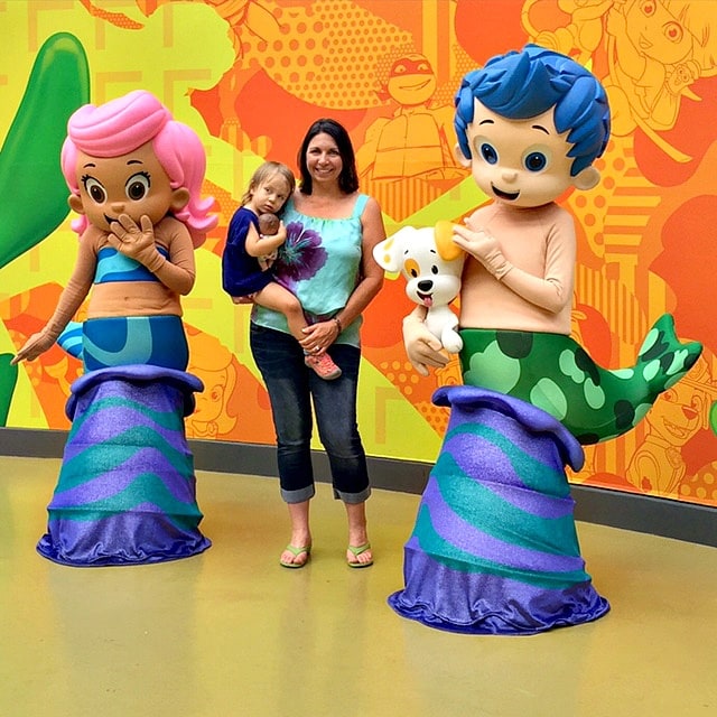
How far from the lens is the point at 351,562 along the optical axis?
3.23m

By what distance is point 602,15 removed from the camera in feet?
12.2

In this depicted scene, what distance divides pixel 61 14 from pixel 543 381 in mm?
3479

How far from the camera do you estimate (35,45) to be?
16.4 feet

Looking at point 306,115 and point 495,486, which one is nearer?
point 495,486

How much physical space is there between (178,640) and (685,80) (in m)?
2.54

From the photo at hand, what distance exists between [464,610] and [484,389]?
0.59m

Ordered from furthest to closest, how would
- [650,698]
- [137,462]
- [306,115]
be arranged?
[306,115] > [137,462] > [650,698]

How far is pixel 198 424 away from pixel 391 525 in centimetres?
146

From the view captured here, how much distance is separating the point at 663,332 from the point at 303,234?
111 centimetres

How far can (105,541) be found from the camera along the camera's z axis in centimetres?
324

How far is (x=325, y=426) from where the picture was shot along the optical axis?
3.21 m

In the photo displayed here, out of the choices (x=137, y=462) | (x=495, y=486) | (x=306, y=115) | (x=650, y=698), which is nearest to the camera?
(x=650, y=698)

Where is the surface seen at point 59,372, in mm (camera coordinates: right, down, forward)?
(-1511, 71, 5090)

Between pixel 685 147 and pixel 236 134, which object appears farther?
pixel 236 134

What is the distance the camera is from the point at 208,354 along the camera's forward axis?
485 centimetres

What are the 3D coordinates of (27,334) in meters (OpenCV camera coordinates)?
(-1.69, -0.12, 5.13)

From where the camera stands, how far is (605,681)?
91.4 inches

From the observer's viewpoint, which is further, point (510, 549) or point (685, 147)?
point (685, 147)

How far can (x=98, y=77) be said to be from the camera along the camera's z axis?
16.1 ft

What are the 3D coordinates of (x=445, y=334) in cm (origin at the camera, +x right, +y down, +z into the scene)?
(24, -7, 278)

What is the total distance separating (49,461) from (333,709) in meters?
3.20

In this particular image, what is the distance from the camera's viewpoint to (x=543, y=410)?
2.70 m
